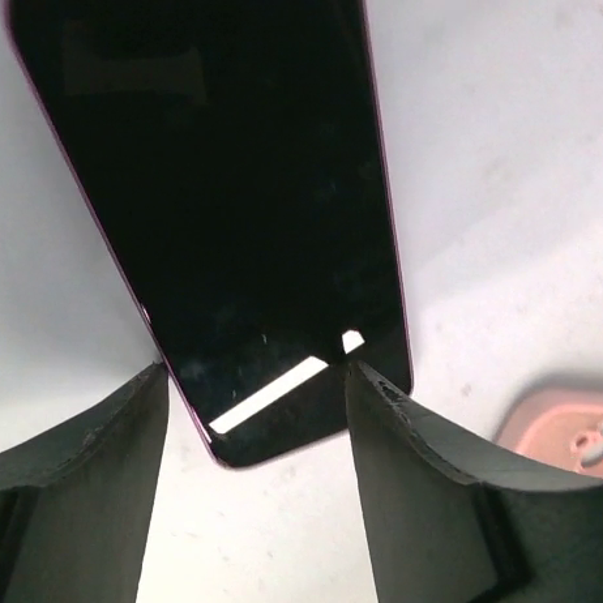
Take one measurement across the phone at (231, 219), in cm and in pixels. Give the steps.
Physical span ≈ 7.6 cm
Edges: (103, 237), (387, 198)
Span in the image = √((387 − 103)² + (237 − 198)²) = 287 px
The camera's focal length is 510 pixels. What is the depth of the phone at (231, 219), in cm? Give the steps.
Depth = focal length × physical span ÷ span in the image = 510 × 7.6 ÷ 287 = 13.5 cm
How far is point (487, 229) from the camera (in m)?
0.154
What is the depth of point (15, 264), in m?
0.124
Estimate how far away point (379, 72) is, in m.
0.124
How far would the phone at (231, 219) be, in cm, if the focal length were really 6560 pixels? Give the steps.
Depth = focal length × physical span ÷ span in the image = 6560 × 7.6 ÷ 287 = 173.7 cm
